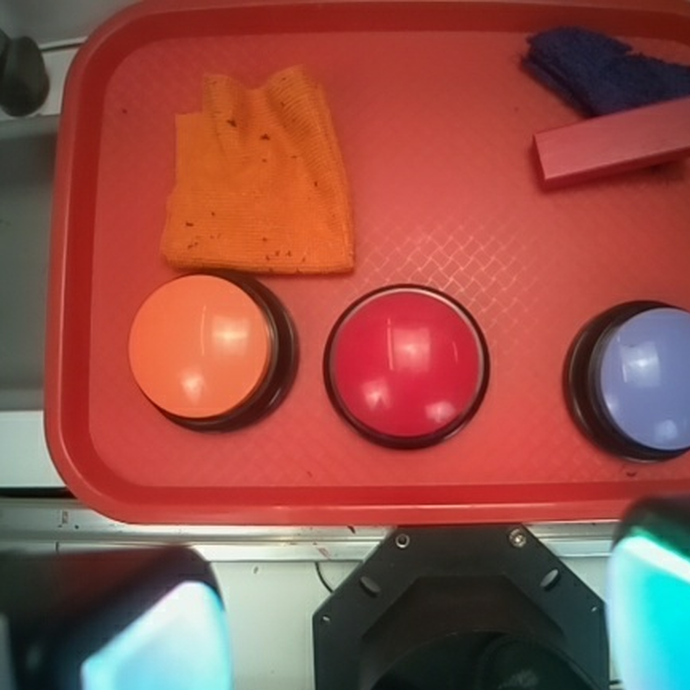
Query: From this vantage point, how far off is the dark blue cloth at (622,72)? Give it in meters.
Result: about 0.293 meters
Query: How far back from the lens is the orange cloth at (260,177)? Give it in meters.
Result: about 0.293 meters
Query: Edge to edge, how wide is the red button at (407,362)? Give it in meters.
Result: about 0.082 meters
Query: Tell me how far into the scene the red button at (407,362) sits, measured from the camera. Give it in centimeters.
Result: about 26.0 centimeters
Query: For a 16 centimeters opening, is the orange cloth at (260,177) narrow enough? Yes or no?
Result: yes
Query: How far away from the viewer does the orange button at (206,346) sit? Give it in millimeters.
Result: about 261 millimeters
